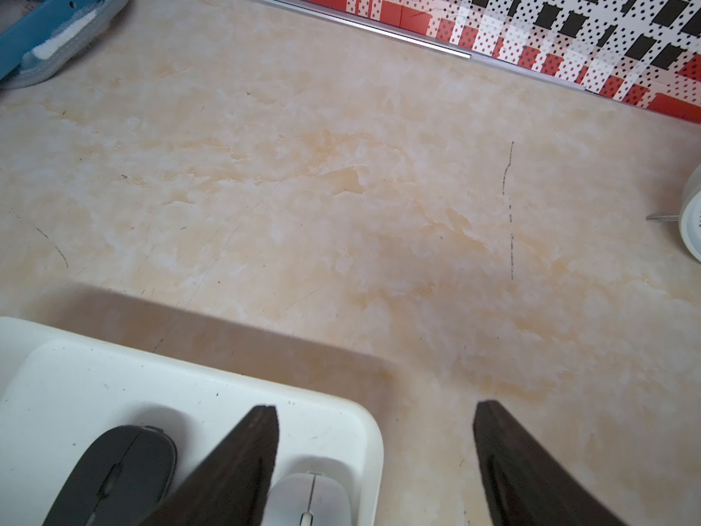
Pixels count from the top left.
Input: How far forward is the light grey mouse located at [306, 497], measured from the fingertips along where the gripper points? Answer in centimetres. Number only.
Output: 4
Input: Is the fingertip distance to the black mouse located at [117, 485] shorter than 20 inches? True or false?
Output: true
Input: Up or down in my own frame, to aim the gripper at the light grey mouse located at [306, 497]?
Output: down
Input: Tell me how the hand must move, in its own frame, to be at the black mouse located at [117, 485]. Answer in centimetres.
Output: left by 15, down by 9 and forward by 3
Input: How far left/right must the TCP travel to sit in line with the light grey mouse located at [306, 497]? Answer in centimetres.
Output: left by 4
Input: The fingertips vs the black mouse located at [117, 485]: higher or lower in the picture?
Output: higher
